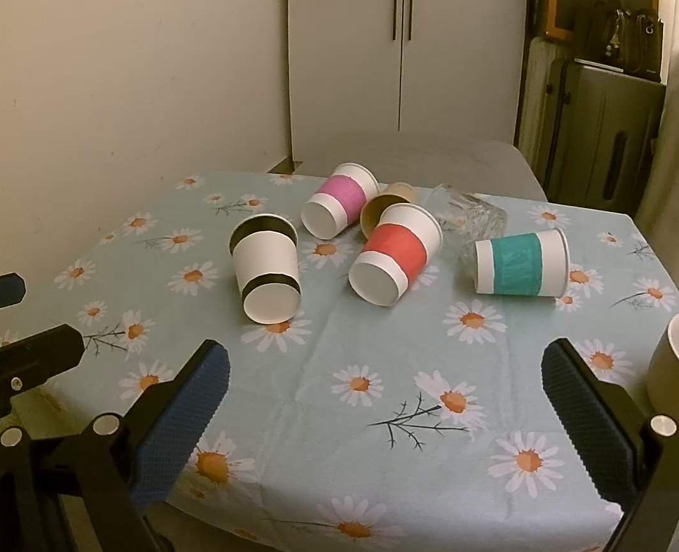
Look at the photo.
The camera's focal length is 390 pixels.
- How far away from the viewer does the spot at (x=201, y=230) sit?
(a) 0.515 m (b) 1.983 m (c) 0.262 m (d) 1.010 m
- a
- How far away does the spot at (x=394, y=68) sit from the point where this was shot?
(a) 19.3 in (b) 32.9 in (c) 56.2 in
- c
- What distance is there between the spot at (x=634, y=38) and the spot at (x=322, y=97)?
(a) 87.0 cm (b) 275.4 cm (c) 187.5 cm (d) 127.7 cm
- d
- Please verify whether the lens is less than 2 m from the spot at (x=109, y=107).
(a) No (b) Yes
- b
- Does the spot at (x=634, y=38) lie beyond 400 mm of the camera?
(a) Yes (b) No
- a
